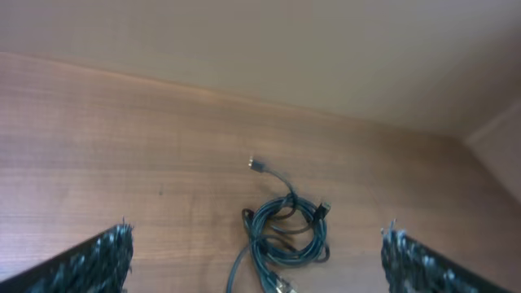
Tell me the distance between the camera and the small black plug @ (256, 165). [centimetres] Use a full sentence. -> The camera's distance to the small black plug @ (256, 165) comes out to 49.6 cm.
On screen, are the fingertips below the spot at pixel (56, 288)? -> No.
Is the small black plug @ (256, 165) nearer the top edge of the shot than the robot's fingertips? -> Yes.
